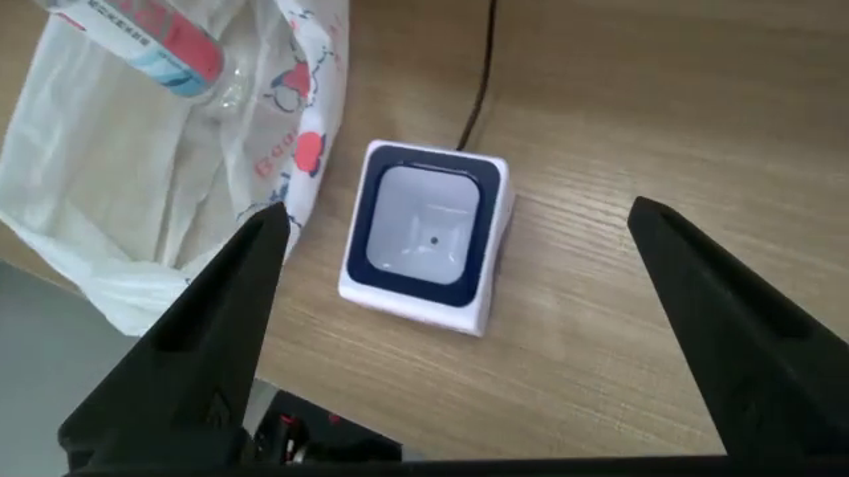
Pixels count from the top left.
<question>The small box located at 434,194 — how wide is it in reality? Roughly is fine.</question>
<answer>4 in</answer>
